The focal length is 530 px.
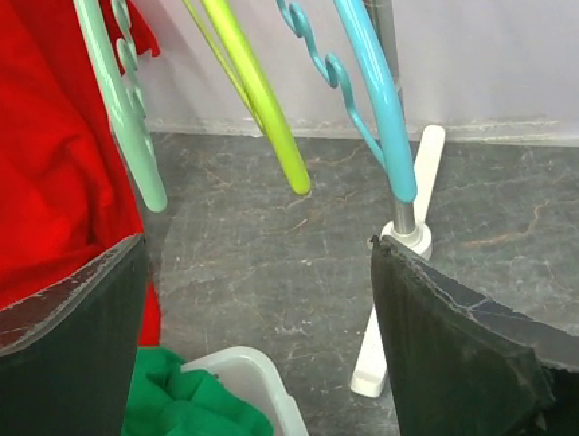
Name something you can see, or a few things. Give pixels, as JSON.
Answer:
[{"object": "mint hanger", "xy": [141, 171]}, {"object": "blue hanger", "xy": [370, 70]}, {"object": "yellow-green hanger", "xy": [285, 164]}]

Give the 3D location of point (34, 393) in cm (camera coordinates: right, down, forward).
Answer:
(-3.7, 2.6, 7.6)

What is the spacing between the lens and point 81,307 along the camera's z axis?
95 mm

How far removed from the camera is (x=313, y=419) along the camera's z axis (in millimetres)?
528

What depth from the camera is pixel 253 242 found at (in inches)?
26.22

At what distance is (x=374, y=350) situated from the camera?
539mm

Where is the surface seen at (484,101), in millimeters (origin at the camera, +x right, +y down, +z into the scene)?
(250, -150, 679)

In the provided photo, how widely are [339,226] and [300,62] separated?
21.8 centimetres

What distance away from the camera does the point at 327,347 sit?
570 millimetres

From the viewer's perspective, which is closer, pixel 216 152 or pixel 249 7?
pixel 249 7

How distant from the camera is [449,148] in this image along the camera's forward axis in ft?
2.330

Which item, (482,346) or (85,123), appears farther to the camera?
(85,123)

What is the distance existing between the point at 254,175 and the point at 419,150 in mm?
226

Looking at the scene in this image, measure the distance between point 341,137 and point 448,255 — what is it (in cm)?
23.5

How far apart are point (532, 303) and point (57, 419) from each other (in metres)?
0.566

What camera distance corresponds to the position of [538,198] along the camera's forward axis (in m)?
0.643

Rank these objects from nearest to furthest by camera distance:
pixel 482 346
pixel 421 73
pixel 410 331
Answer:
pixel 482 346
pixel 410 331
pixel 421 73

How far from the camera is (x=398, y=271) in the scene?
123 mm
